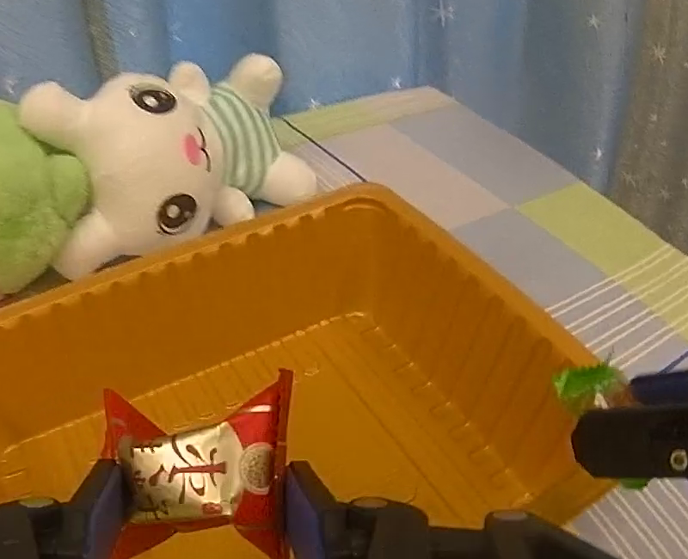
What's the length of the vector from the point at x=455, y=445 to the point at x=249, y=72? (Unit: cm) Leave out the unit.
28.8
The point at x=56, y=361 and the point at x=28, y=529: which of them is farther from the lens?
point at x=56, y=361
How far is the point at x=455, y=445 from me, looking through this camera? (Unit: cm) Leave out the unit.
30.1
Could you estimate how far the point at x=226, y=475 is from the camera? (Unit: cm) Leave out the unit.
14.1
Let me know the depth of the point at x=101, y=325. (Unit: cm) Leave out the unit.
29.7
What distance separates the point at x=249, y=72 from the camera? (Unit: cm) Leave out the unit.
43.7
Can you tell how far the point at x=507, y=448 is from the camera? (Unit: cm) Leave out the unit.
29.0
